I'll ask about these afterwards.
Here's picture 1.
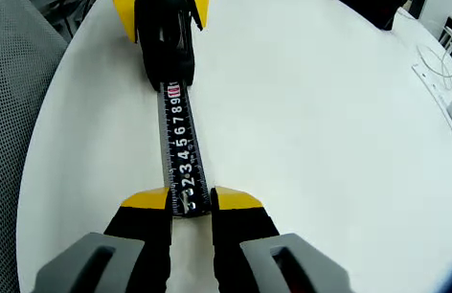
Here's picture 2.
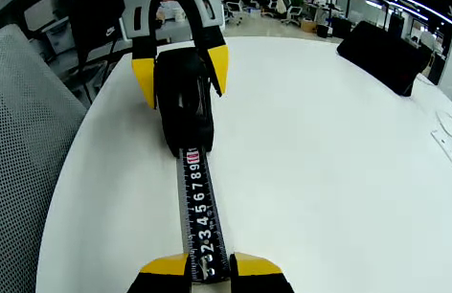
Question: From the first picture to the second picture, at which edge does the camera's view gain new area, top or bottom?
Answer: top

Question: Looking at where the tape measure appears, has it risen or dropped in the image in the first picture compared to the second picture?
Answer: risen

